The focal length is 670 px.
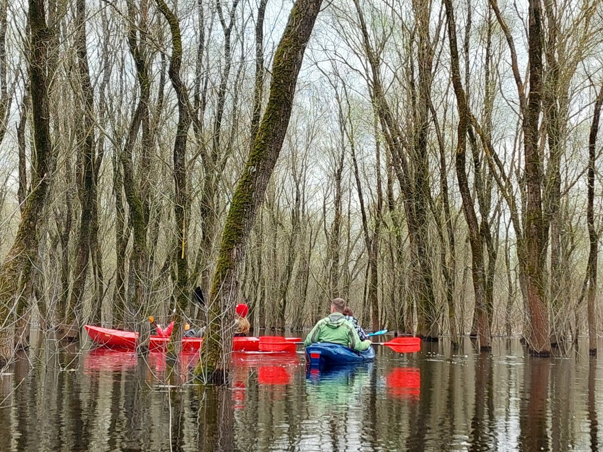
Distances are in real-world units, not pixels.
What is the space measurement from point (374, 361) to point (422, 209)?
27.9 feet

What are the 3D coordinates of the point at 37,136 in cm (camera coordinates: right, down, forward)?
(-422, -143, 1065)

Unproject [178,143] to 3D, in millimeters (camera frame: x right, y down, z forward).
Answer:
(-2281, -1525, 12352)

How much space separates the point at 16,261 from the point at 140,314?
164 inches

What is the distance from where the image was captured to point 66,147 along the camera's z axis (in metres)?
16.0

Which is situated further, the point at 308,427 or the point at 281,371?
the point at 281,371

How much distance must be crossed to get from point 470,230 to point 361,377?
7.82 m

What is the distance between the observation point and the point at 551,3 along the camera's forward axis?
55.4ft

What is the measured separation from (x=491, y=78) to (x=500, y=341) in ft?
37.3

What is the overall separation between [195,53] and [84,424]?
37.7 ft

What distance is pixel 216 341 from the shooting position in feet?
28.6

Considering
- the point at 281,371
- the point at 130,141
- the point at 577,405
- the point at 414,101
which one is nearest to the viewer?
the point at 577,405

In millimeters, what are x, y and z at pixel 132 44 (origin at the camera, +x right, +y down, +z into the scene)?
(-3365, -3626, 13281)

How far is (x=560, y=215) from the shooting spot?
72.3ft

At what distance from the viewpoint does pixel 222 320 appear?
8539 millimetres

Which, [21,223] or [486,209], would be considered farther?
[486,209]

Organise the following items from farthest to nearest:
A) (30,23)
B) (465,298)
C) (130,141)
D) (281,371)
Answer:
(465,298)
(130,141)
(281,371)
(30,23)

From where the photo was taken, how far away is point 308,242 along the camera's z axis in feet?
131

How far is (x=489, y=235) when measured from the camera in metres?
20.4

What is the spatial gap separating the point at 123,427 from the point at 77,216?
64.7ft

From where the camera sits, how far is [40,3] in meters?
10.3

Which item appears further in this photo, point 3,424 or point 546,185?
point 546,185

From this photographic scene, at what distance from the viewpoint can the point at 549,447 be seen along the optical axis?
5.93 m
